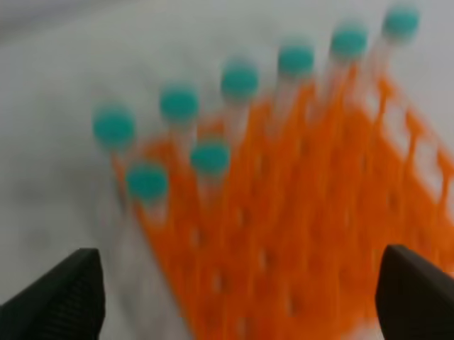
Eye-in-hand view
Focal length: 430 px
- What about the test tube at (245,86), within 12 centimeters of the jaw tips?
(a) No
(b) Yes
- a
